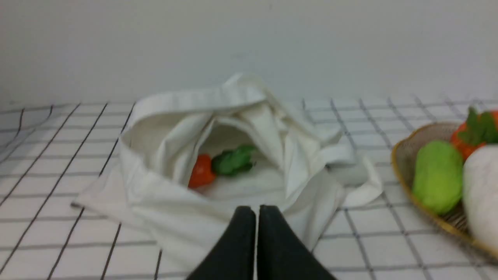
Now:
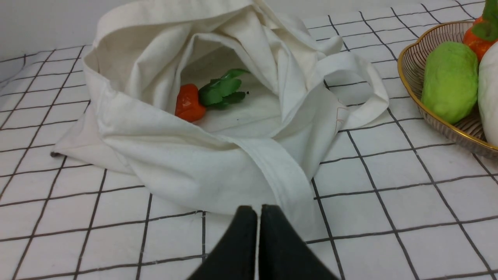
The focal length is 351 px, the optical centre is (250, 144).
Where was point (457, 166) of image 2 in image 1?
[444, 253]
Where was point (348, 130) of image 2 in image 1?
[345, 210]
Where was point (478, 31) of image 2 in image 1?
[462, 135]
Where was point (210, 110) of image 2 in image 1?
[220, 176]
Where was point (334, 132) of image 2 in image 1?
[332, 210]
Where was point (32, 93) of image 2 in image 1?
[56, 144]
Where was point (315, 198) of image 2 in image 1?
hidden
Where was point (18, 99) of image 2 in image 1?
[43, 148]
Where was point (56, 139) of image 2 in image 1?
[77, 190]
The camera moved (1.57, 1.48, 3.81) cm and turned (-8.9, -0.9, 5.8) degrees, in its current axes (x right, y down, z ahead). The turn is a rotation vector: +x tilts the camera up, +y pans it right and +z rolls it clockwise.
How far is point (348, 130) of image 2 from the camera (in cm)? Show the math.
Same point in image 1: (345, 210)
Lens distortion: small
Corrected for the turn = (345, 210) rotated by (8.9, 0.9, -5.8) degrees = (353, 145)
Parallax in y = 145 - 130 = 15 px
Pixels from centre = 145 - 144 = 1 px
Depth = (focal length · move down - pixels from centre · move ahead) / parallax = (351 · 1.48 - 1 · 3.81) / 15 = (519.48 - 3.81) / 15 = 515.67 / 15 = 34.4 cm
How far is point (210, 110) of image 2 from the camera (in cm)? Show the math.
Same point in image 1: (220, 176)
Lens distortion: small
Corrected for the turn = (220, 176) rotated by (8.9, 0.9, -5.8) degrees = (226, 124)
Parallax in x = 226 - 210 = 16 px
Pixels from centre = 226 - 250 = -24 px
Depth = (focal length · move right - pixels from centre · move ahead) / parallax = (351 · 1.57 - (-24) · 3.81) / 16 = (551.07 - (-91.44)) / 16 = 642.51 / 16 = 40.2 cm
